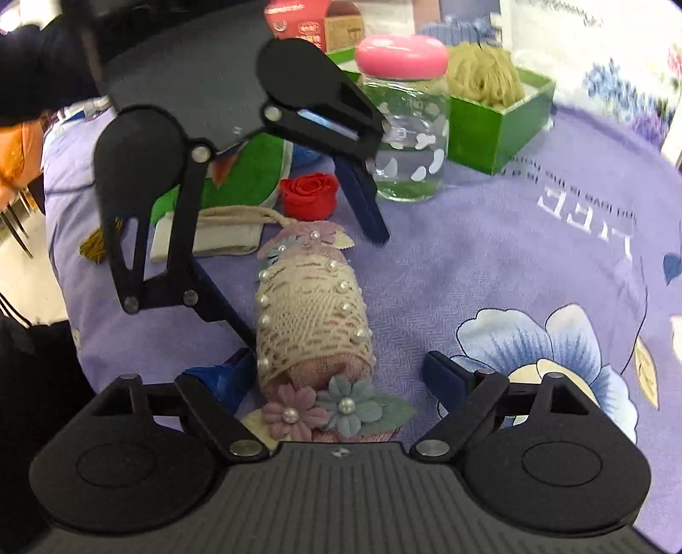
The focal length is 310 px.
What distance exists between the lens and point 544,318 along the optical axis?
0.162 meters

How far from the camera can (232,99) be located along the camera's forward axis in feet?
0.388

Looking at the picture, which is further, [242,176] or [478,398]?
[242,176]

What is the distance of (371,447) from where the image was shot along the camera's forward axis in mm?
57

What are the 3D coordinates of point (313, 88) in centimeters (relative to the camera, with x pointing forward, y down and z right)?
(13.7, -9.3, -1.4)

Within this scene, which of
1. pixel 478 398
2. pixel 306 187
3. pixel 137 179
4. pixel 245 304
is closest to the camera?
pixel 478 398

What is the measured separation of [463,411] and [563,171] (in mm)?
306

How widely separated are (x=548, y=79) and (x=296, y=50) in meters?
0.357

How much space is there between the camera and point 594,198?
22.9cm

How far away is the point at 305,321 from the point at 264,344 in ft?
0.057

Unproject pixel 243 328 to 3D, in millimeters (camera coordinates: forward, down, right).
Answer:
(147, 25, -47)

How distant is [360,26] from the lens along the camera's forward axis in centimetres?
48.2

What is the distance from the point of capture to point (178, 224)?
11.8cm

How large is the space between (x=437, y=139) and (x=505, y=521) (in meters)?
0.224

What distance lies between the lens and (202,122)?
4.50 inches

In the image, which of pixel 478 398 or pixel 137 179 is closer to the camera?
pixel 478 398

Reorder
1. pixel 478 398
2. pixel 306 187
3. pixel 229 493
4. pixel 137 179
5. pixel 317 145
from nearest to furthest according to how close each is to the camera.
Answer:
pixel 229 493 < pixel 478 398 < pixel 137 179 < pixel 317 145 < pixel 306 187

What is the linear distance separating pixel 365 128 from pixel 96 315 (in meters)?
0.216

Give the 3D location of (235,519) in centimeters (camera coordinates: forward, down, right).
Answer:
(3.7, 3.7, -1.6)

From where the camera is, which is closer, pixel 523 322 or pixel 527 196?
pixel 523 322

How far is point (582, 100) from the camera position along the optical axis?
12.68 inches

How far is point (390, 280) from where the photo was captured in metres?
0.186

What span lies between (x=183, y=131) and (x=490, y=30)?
50.3cm
